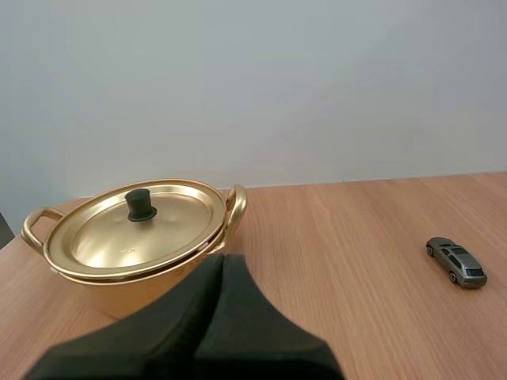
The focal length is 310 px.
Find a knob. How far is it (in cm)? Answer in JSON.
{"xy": [141, 205], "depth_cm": 28.8}
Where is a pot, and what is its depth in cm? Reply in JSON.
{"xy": [95, 286], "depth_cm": 23.6}
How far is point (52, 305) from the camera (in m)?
0.306
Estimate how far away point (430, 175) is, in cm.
49.3
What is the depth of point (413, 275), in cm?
30.7
